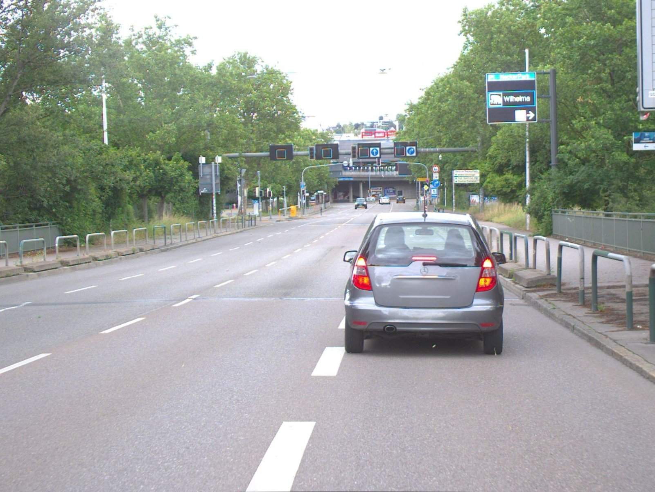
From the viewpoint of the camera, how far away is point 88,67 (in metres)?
57.8

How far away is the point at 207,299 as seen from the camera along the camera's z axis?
83.3 feet

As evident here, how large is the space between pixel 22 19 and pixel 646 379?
48.3 metres

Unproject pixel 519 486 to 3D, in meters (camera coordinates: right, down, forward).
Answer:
(1.08, 1.35, 7.92)

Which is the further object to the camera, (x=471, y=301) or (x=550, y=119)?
(x=550, y=119)

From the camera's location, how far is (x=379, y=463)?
28.3 feet

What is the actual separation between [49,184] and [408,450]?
50.9 meters

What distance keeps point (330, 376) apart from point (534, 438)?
3.85 metres

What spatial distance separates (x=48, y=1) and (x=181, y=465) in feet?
164

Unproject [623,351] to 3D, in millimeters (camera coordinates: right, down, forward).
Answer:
(3261, 1157, 15411)

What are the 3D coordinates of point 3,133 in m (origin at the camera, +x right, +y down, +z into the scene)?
(-13.05, -4.48, 56.52)

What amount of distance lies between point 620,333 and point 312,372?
4.87m

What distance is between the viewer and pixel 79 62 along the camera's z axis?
61.0 m

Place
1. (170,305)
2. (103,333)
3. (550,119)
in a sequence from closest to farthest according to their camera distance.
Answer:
(103,333), (170,305), (550,119)

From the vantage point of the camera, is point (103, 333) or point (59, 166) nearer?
point (103, 333)

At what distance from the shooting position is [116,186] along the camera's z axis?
229 feet

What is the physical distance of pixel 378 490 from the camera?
782 cm

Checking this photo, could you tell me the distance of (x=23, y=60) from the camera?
2288 inches

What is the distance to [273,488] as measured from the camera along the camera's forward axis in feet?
25.7

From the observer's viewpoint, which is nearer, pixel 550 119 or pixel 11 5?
pixel 11 5

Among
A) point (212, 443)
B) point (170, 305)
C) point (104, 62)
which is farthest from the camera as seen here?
point (104, 62)

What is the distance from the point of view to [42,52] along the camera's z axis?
185 ft

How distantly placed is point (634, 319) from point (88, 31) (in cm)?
4208
